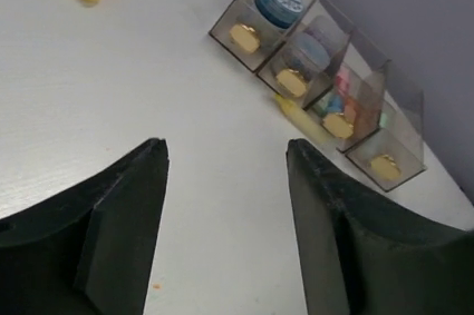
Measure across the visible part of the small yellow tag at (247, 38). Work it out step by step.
Physical span ≈ 4.2 cm
Endpoints: (232, 26), (258, 48)
Apparent span = √((258 - 232)² + (48 - 26)²) = 34 px
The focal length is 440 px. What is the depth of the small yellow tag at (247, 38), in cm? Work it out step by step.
Distance from the camera = focal length × physical span / apparent span = 440 × 4.2 / 34 = 54.4 cm
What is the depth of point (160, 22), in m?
0.503
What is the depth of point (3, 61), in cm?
34.9
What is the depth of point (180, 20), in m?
0.532
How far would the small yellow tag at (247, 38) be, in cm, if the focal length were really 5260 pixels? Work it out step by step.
Distance from the camera = focal length × physical span / apparent span = 5260 × 4.2 / 34 = 649.8 cm
